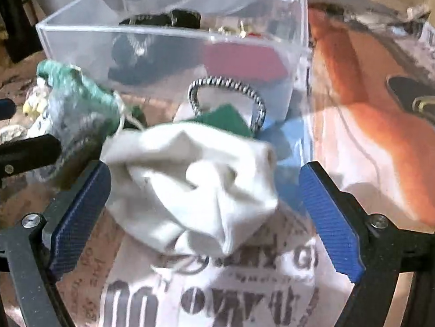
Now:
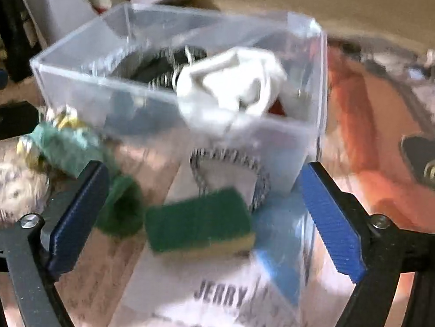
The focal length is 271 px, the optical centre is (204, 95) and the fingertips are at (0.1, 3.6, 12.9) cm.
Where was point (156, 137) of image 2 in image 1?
[156, 85]
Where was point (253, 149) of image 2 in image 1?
[246, 79]
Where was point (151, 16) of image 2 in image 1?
out of view
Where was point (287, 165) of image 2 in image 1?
[280, 94]
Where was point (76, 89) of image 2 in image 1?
[79, 49]
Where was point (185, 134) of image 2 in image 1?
[183, 77]
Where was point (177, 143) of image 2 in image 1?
[176, 89]
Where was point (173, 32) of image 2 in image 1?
[166, 2]
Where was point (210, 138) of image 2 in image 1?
[206, 71]
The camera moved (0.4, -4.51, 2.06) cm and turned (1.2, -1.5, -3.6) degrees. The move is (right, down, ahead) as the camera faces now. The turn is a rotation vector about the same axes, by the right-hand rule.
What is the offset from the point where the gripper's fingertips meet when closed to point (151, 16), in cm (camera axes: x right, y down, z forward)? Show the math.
In image 1: out of view, so can't triangulate
Estimated depth ≈ 33.6 cm
Right of the camera ≈ -6.9 cm
Down from the camera ≈ -10.1 cm
From the fingertips = (right, down, depth) - fingertips = (-6.9, -10.1, 33.6) - (0.1, 3.6, 12.9) = (-7.0, -13.7, 20.7) cm
Between the fingers? no
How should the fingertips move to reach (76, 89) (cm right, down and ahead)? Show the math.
In image 1: (79, 49)
Lens distortion: too large to triangulate
Estimated depth ≈ 21.6 cm
Right of the camera ≈ -11.1 cm
Down from the camera ≈ -0.6 cm
From the fingertips = (right, down, depth) - fingertips = (-11.1, -0.6, 21.6) - (0.1, 3.6, 12.9) = (-11.2, -4.2, 8.7) cm
Between the fingers? no
